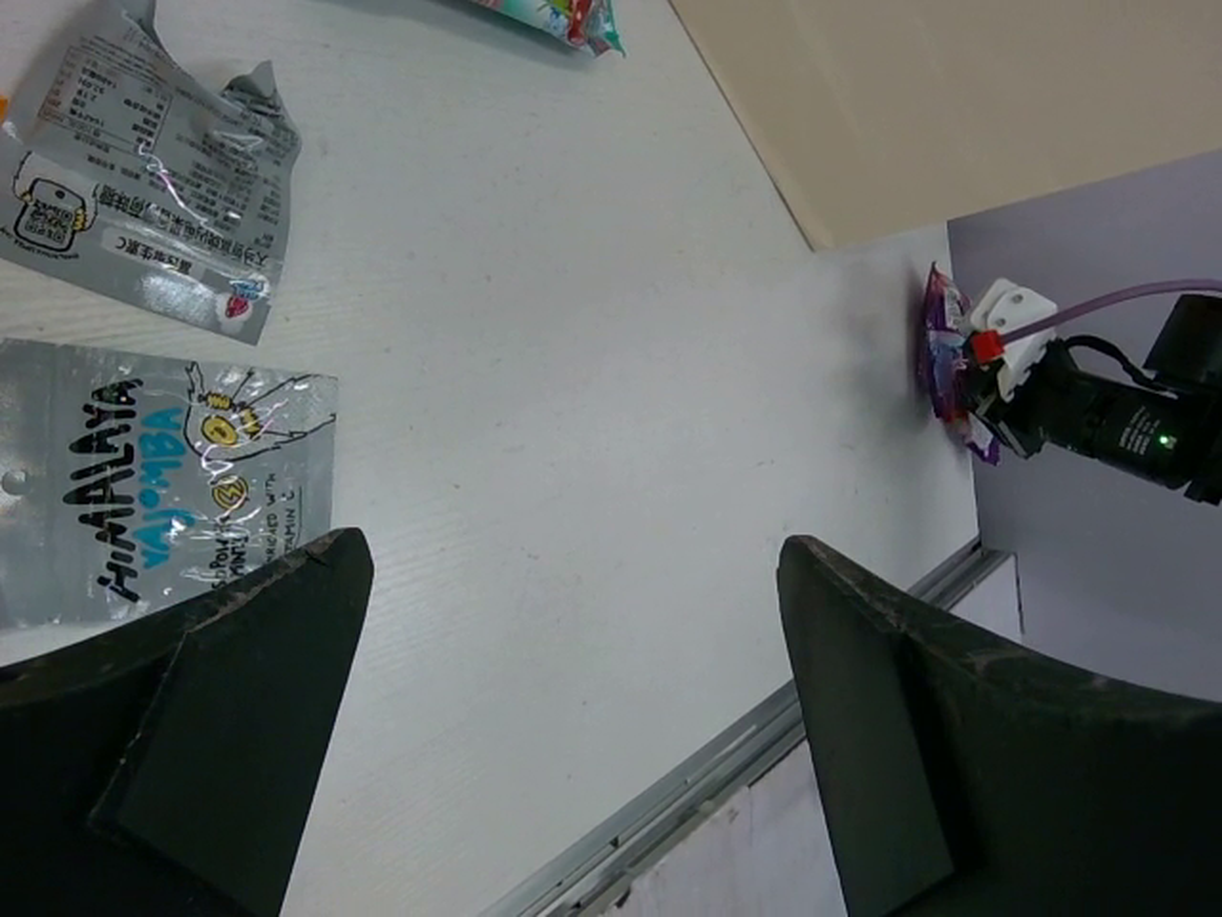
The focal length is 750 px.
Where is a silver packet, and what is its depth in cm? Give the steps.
Position in the image: (142, 180)
Edges: (109, 295), (184, 72)
Span in pixels = sqrt((184 - 109)^2 + (295 - 72)^2) = 235 px
True span ≈ 7.8 cm
Depth = focal length * true span / span in pixels = 750 * 7.8 / 235 = 24.9 cm
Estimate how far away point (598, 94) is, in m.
0.404
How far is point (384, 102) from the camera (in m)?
0.319
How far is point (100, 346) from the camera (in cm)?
24.9
